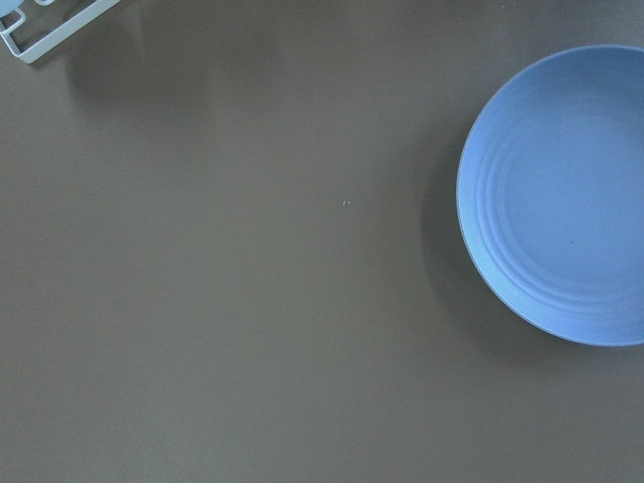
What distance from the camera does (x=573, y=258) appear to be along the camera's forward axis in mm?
370

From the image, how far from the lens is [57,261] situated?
0.391 metres

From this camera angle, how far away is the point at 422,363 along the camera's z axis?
37.5cm

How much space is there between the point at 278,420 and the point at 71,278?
8.17 inches

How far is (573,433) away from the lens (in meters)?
0.368

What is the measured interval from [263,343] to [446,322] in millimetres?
149

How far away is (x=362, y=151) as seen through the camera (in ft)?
1.256

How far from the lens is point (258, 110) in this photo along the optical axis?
0.387 metres

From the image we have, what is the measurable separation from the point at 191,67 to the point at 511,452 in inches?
15.98

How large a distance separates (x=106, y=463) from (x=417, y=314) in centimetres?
28.3

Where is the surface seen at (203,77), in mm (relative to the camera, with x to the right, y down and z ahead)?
(-99, -139, 390)

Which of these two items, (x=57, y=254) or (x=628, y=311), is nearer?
(x=628, y=311)

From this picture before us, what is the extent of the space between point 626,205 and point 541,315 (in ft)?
0.366

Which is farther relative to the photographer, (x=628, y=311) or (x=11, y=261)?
(x=11, y=261)

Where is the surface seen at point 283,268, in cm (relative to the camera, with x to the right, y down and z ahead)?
(-3.2, 2.0, 38.3)

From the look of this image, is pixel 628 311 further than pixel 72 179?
No

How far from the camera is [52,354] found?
38.8cm

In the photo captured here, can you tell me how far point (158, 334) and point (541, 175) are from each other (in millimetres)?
336

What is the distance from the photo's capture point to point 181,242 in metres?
0.387

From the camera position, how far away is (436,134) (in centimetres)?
38.1

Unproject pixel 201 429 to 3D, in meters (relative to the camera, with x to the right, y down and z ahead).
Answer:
(-0.098, 0.151, 0.381)
